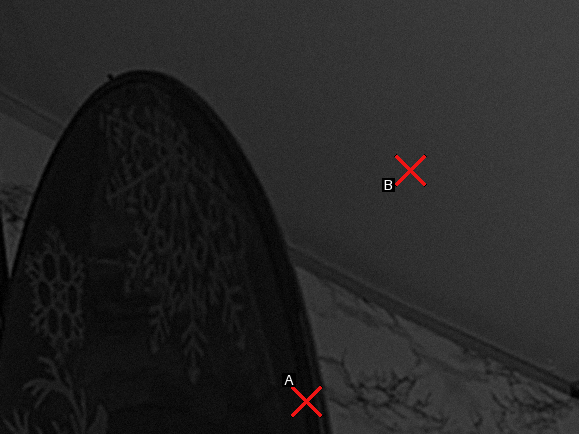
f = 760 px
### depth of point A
99 millimeters

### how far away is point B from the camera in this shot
636 millimeters

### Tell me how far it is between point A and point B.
549 millimeters

